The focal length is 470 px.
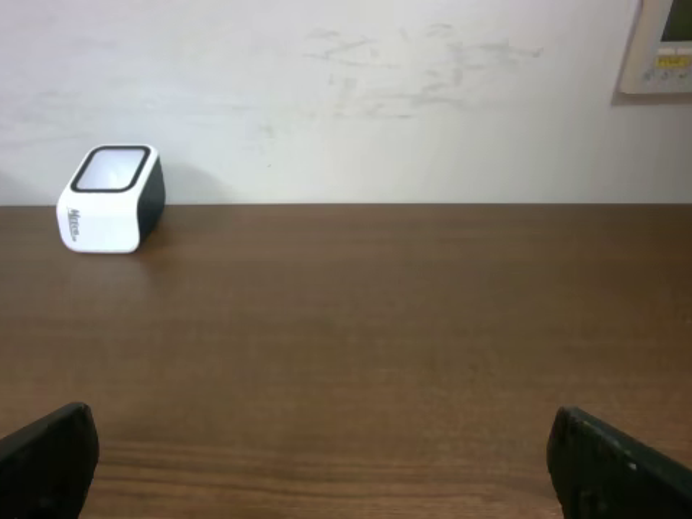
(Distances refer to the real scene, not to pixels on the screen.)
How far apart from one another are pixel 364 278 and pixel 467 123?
10.29 inches

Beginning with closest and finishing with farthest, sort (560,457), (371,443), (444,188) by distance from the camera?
(560,457), (371,443), (444,188)

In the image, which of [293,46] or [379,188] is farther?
[379,188]

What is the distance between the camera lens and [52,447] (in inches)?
3.04

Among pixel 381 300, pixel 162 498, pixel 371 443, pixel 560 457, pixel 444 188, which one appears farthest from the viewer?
pixel 444 188

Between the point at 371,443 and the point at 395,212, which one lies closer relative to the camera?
the point at 371,443

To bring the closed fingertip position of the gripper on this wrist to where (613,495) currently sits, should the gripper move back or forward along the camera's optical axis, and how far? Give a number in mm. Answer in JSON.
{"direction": "back", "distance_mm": 17}

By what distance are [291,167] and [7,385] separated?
39.5 cm

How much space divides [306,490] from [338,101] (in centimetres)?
44.5

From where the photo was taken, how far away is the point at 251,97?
1.851ft

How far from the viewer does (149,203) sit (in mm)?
524

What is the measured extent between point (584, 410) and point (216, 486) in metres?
0.246

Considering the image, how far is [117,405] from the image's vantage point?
0.318m

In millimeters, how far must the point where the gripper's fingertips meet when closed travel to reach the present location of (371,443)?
219

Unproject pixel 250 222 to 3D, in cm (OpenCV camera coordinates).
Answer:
(-12.0, -4.6, 57.7)

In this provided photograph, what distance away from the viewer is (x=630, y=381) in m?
0.351

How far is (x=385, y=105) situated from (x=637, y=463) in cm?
54.9

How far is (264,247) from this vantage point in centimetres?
52.4

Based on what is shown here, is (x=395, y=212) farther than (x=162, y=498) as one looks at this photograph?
Yes

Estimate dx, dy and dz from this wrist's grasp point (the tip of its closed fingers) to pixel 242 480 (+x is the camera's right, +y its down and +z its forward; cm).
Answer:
(-5.5, 9.6, 17.7)

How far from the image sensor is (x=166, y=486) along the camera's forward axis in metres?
0.266

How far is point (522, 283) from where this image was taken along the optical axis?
46.4cm

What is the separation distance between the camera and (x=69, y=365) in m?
0.352

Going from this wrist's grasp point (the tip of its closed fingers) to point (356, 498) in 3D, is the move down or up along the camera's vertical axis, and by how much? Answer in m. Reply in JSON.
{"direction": "down", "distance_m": 0.100}

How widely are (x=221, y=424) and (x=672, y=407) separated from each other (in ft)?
1.006

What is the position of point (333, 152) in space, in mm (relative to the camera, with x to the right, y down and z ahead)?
(-17, -138, 601)

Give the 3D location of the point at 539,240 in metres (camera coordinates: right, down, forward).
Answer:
(0.220, -0.022, 0.545)
